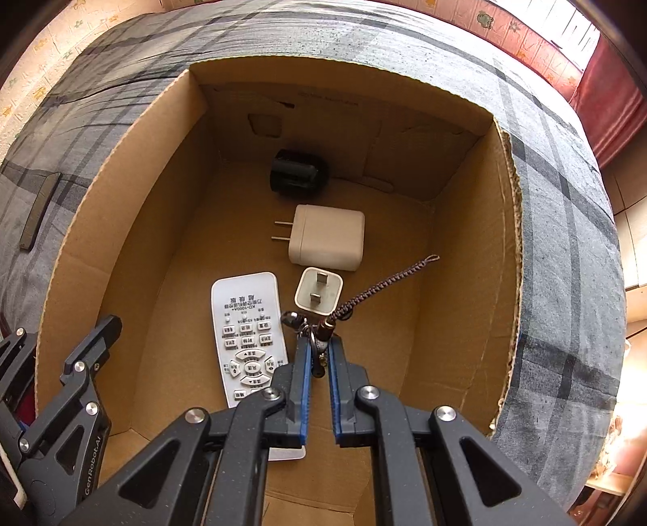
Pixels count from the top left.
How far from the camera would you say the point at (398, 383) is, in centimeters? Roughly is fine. The depth is 17 centimeters.
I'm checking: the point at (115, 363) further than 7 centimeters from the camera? yes
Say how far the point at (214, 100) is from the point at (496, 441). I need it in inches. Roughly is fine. approx 15 inches
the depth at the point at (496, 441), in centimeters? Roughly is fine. Maybe 15 centimeters.
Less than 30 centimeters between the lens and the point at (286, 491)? yes
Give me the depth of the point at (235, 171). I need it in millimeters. Somewhere near 208 millimeters.
